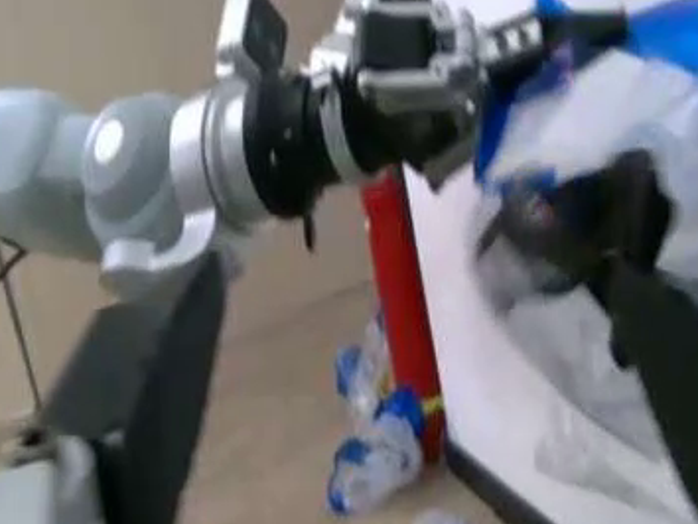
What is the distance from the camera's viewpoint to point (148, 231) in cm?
40.4

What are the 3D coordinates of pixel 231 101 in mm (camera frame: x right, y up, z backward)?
(-70, 72, -385)

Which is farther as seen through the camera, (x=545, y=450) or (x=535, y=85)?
(x=545, y=450)

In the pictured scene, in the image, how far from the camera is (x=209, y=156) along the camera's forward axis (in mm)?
379

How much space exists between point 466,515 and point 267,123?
76.5 centimetres

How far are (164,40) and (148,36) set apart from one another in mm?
52

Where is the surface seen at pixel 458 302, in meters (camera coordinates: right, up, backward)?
(0.165, -0.047, -0.972)

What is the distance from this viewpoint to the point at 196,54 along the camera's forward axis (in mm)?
2212

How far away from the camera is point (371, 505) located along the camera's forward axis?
3.614 feet

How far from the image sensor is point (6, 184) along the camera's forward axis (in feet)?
1.469

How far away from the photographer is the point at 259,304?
2.278 metres

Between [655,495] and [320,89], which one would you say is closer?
[320,89]

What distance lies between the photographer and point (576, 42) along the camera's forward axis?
30.1 cm

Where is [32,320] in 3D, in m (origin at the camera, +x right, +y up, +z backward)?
(-1.132, -0.158, -2.274)

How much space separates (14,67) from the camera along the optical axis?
210.0 cm

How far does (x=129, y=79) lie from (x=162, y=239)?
193.4cm

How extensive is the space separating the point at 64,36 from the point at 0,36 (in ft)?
0.638

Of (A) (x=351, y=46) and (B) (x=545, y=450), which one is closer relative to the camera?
(A) (x=351, y=46)

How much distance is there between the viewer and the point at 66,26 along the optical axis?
211.3cm

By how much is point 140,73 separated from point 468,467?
1.615 meters

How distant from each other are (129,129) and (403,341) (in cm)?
78.5
